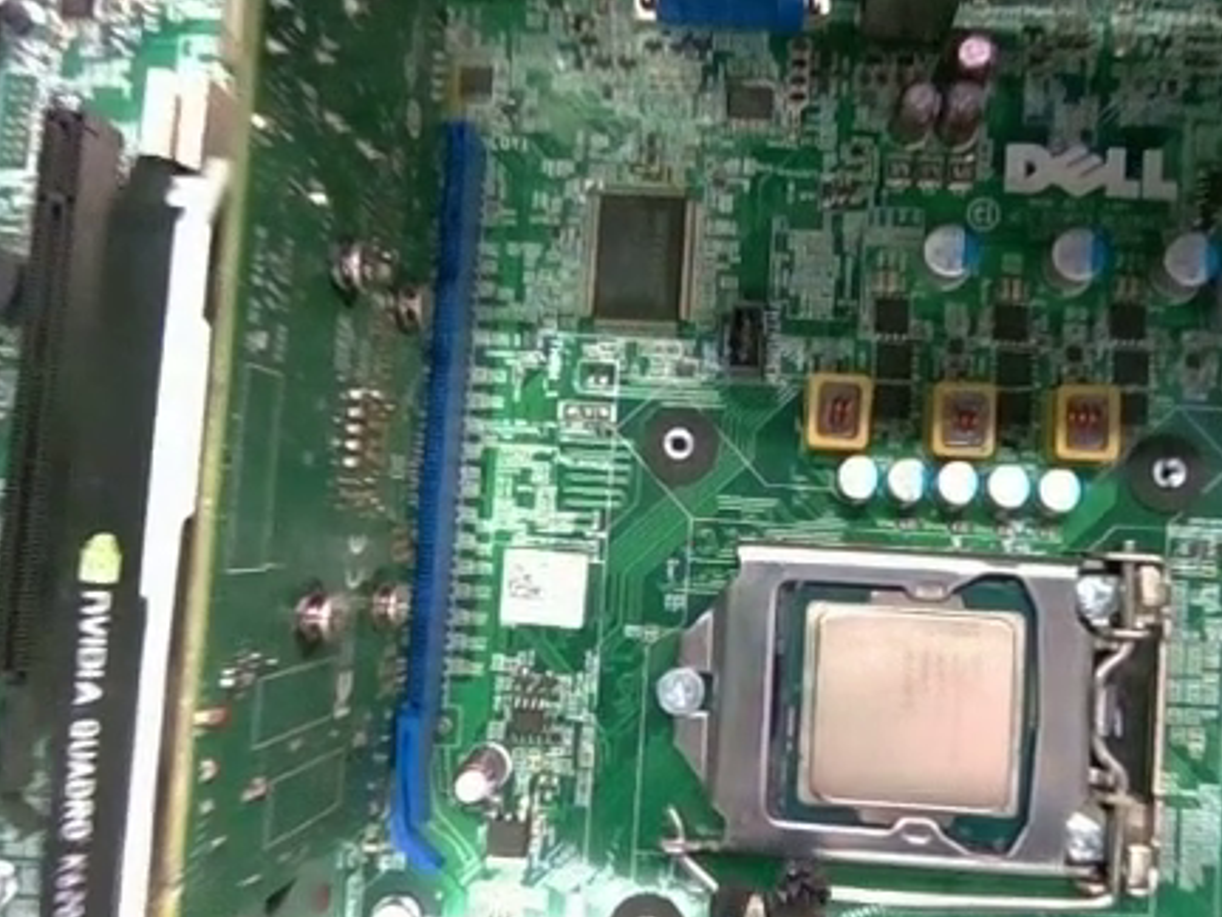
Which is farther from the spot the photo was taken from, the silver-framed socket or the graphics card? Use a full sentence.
Checking the silver-framed socket against the graphics card, the farther from the camera turns out to be the silver-framed socket.
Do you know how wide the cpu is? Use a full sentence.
A gripper closing on the cpu needs an opening of about 3.2 cm.
